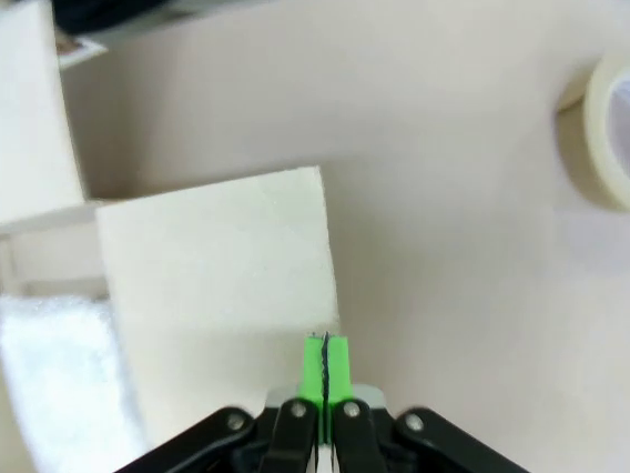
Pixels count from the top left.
Q: i need the depth for point (318, 67)
A rough figure will do. Tell me briefly.
A: Around 27 centimeters.
Q: i need the depth for point (536, 408)
A rough figure will do. Tell me briefly.
A: Around 28 centimeters.
Q: i need the depth for point (419, 52)
A rough figure will do. Tell me briefly.
A: Around 26 centimeters.
Q: i need the depth for point (380, 295)
A rough figure will do. Tell me briefly.
A: Around 28 centimeters.
Q: i need the depth for point (6, 322)
A rough figure will do. Tell me briefly.
A: Around 29 centimeters.
